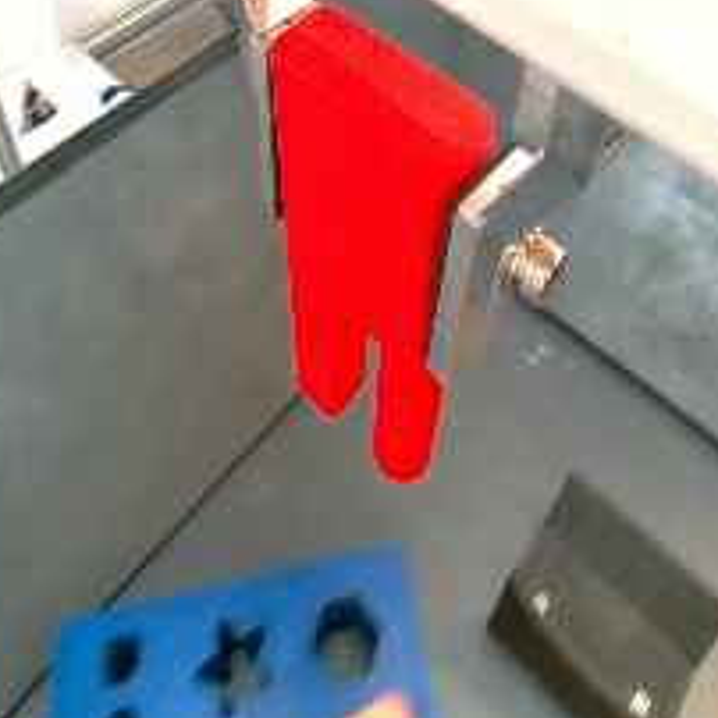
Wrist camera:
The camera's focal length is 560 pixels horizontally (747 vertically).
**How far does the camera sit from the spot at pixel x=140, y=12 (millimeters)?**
849 millimeters.

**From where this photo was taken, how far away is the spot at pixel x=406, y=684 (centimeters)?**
33.4 centimeters.

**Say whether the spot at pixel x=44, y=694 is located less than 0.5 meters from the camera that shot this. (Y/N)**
Y.

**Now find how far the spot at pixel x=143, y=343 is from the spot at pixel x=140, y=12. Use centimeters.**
61.6 centimeters.

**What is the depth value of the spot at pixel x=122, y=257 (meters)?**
0.402 meters.

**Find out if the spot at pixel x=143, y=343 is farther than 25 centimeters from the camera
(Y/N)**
Y.

